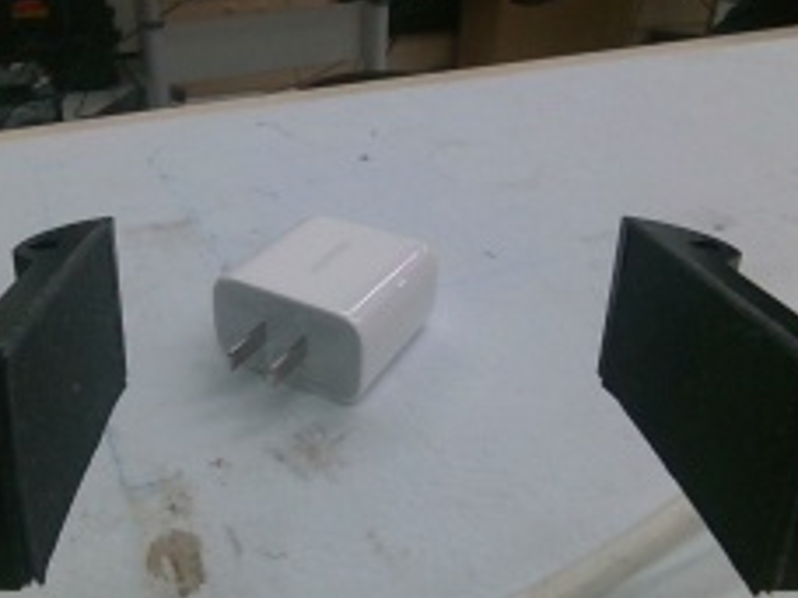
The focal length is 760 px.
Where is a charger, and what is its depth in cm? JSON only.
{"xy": [323, 305], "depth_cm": 19.2}
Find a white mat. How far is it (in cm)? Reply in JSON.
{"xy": [533, 173], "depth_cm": 33.7}
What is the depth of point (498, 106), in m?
0.418
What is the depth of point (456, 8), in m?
2.658
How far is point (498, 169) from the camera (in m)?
0.340
